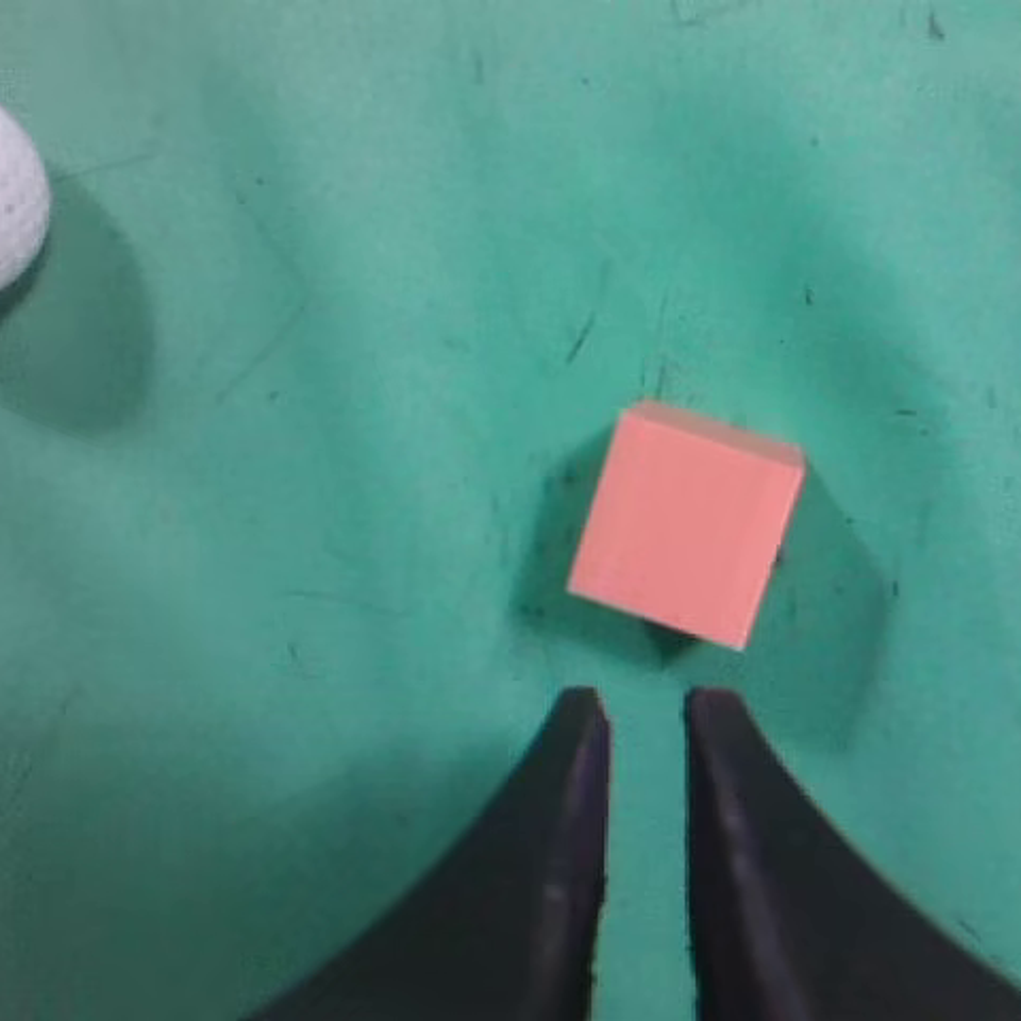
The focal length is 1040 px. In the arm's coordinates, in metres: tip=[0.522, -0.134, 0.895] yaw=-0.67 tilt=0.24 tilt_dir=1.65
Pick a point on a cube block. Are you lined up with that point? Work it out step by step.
Cube block: pixel (685, 522)
Spot straight below the gripper: (679, 564)
Offset right in the image ≈ 0.001 m
Offset up in the image ≈ 0.007 m
Image right, in the arm's axes = (cos(yaw), sin(yaw)) = (cos(-0.67), sin(-0.67)) = (0.784, -0.621)
Image up, in the arm's axes = (-sin(yaw), cos(yaw)) = (0.621, 0.784)
Move = offset right × image right + offset up × image up = 0.001 × (0.784, -0.621) + 0.007 × (0.621, 0.784) = (0.005, 0.005) m
New position = tip + move = (0.522, -0.134) + (0.005, 0.005) = (0.527, -0.129) m
Distance to move = √(0.005² + 0.005²) = 0.007 m
Lined up (within 0.02 m)? 0.007 < 0.02, so yes
